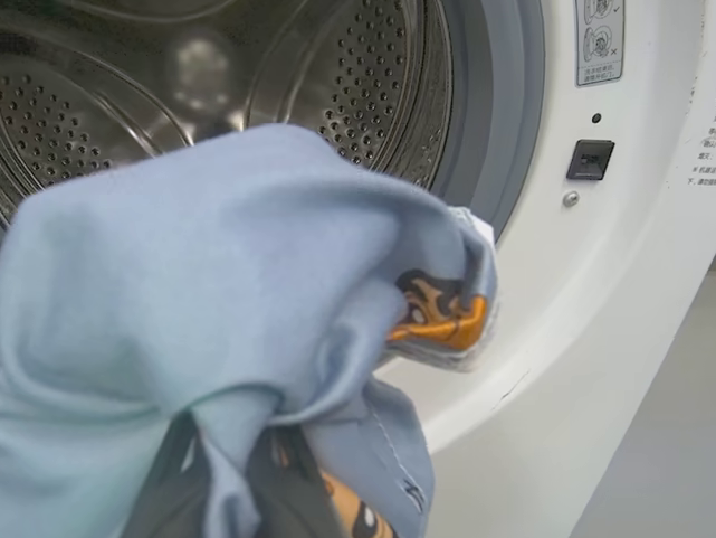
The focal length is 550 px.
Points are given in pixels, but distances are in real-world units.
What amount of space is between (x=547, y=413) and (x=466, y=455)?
0.204 ft

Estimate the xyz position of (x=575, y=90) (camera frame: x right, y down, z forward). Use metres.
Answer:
(0.111, -0.093, 0.318)

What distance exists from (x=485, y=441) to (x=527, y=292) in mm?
110

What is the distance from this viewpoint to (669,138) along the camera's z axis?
1.085 ft

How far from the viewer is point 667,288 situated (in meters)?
0.379

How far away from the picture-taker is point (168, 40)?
1.846ft

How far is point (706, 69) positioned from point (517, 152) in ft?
0.313

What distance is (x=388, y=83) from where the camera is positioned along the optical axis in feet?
2.165

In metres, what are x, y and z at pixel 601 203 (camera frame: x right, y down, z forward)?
(0.138, -0.037, 0.354)

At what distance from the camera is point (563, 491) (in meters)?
0.458

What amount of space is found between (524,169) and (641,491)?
595 mm

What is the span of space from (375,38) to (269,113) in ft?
0.459

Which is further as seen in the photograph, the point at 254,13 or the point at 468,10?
the point at 254,13

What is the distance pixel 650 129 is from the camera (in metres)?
0.333

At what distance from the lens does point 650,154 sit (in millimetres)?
338

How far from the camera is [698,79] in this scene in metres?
0.314

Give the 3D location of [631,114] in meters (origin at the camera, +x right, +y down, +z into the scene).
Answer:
(0.145, -0.083, 0.332)

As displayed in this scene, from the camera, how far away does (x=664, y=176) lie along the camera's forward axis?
0.339 metres

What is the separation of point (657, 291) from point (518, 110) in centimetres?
15.4
